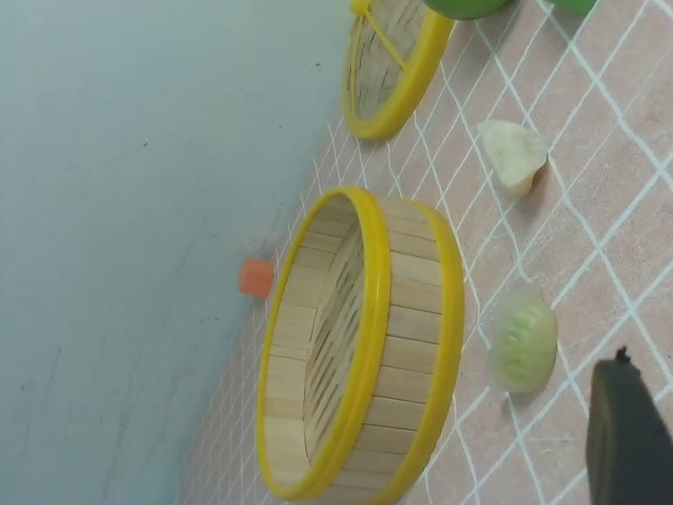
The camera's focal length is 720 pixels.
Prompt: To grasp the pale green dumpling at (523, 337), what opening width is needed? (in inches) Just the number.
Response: 1.3

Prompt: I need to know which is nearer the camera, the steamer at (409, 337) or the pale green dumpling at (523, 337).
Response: pale green dumpling

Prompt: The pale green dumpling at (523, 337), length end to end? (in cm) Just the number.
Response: 6.2

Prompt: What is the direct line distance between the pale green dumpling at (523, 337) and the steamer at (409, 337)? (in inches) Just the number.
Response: 3.7

